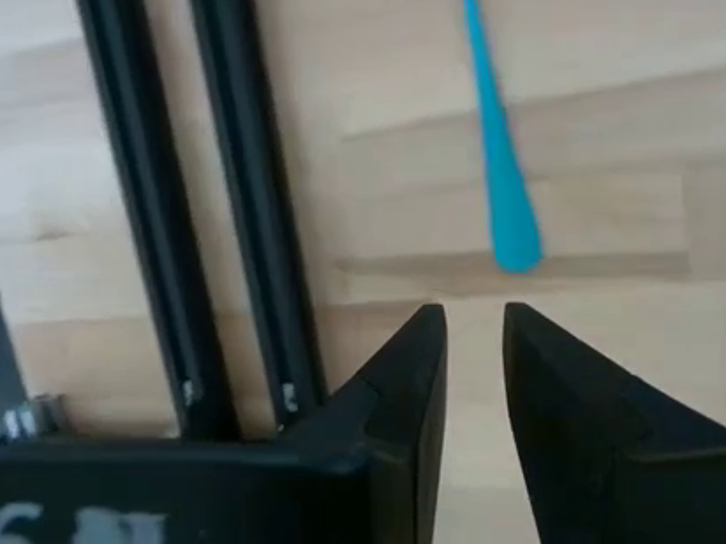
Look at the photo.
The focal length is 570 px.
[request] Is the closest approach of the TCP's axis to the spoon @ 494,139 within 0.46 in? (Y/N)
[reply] N.
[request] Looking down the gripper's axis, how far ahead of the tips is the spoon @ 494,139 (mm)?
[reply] About 129 mm.
